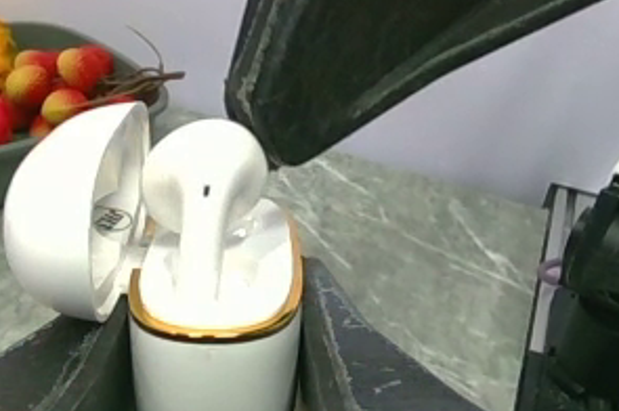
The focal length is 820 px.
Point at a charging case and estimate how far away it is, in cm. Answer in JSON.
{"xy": [215, 368], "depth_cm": 9.7}
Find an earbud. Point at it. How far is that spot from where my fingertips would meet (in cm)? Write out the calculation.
Where the fingertips would meet: pixel (228, 273), depth: about 14.9 cm
Earbud: pixel (206, 170), depth: about 10.9 cm
Forward = object depth - fingertip depth = 10.9 - 14.9 = -4.0 cm
Right of the fingertips: about -0.1 cm
Down from the fingertips: about -1.8 cm
Distance = sqrt(forward^2 + right^2 + down^2) = sqrt((-4.0)^2 + (-0.1)^2 + (-1.8)^2) = 4.4 cm
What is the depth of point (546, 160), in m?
0.798
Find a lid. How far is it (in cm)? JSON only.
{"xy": [76, 191], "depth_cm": 10.1}
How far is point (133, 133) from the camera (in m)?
0.129
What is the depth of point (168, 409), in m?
0.102
